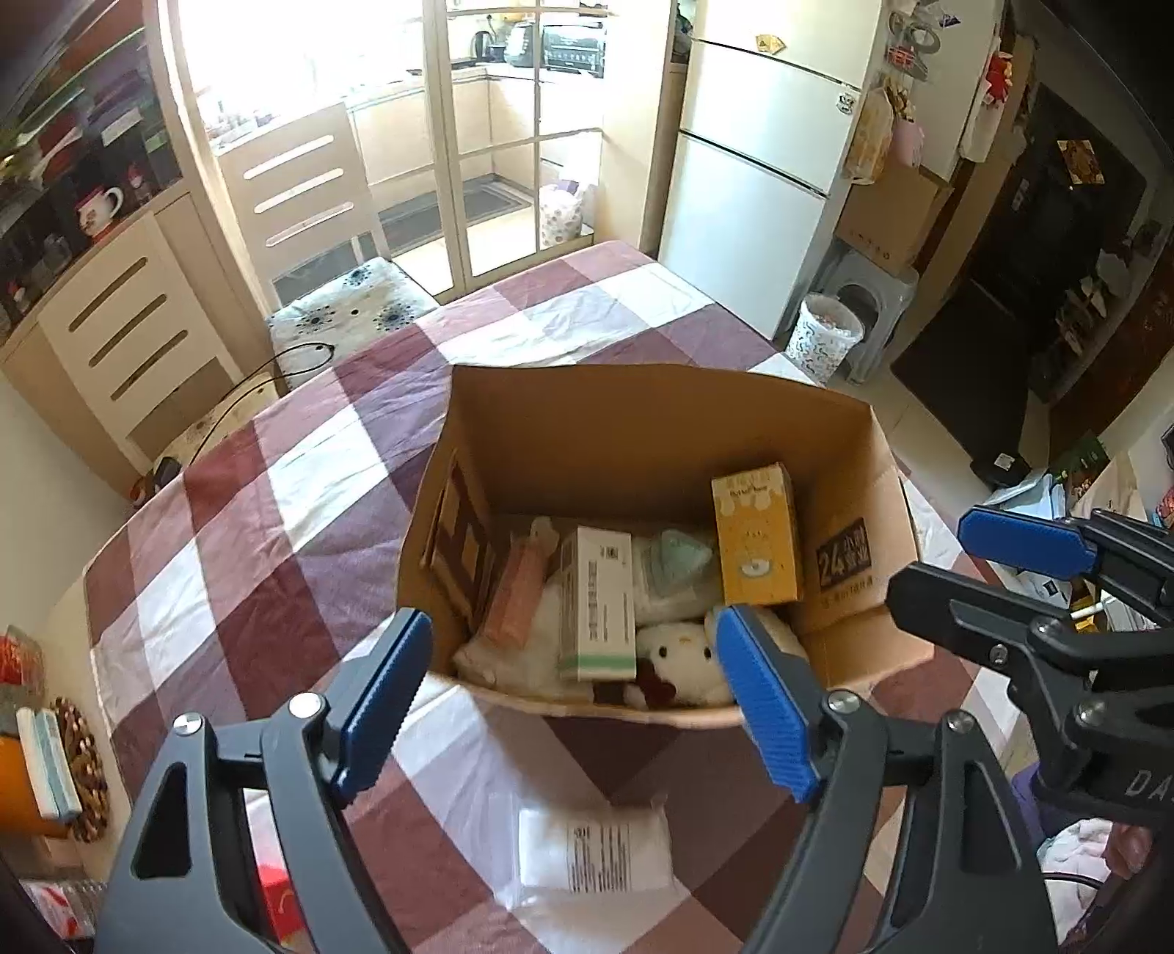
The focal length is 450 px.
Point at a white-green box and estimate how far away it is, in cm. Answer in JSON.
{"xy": [599, 602], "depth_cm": 25.2}
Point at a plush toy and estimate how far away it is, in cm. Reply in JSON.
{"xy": [679, 661], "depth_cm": 25.2}
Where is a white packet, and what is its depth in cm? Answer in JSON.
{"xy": [595, 852], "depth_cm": 20.6}
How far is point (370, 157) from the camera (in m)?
1.05
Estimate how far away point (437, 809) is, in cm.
23.9
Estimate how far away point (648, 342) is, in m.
0.45
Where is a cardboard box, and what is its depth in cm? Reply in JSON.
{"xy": [661, 434], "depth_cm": 24.6}
